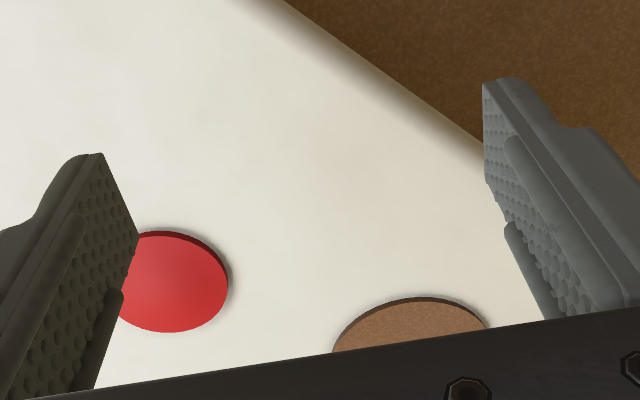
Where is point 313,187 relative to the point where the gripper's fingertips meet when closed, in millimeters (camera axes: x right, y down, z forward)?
(2, 2, 201)

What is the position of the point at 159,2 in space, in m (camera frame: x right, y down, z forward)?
(-0.079, -0.098, 0.292)

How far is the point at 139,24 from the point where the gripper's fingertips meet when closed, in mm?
185

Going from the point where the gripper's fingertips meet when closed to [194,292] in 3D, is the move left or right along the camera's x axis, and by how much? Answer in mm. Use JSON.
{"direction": "left", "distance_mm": 75}

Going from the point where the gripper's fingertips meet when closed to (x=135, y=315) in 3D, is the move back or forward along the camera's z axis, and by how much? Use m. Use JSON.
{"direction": "forward", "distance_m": 0.234}

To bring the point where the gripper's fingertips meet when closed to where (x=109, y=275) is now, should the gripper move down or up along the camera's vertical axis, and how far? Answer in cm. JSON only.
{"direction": "down", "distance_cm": 2.7}

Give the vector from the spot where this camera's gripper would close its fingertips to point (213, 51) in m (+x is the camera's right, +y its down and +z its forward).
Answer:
(-0.050, -0.068, 0.153)

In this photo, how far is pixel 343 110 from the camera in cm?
32.9

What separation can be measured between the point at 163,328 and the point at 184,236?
0.07 meters

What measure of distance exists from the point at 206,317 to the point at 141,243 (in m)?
0.07

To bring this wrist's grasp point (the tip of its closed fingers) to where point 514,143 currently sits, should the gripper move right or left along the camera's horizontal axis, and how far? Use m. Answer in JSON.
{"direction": "right", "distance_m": 0.044}

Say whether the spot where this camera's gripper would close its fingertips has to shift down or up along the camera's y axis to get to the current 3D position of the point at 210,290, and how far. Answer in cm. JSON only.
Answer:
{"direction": "down", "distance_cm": 6.8}

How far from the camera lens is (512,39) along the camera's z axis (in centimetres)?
106.0

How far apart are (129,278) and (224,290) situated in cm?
6.0

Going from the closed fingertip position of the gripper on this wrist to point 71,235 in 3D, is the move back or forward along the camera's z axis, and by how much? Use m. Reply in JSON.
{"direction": "back", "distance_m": 0.032}

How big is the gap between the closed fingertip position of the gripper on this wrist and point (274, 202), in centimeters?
20.6

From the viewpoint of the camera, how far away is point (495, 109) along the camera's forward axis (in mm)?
133

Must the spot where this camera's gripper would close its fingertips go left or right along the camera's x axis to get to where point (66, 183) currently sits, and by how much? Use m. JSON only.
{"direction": "left", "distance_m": 0.053}

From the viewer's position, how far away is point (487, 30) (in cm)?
104.8

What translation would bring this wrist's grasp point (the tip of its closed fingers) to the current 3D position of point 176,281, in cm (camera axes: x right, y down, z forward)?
(-8.5, 6.0, 21.7)
